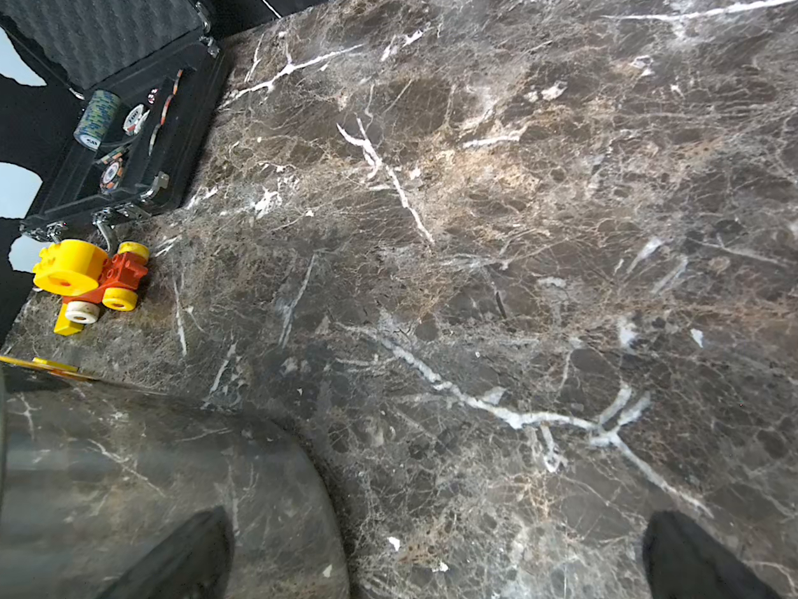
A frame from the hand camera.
Determine whether the pot located at (125,487) is within 230 millimeters of the end-effector fingertips.
1) Yes
2) No

1

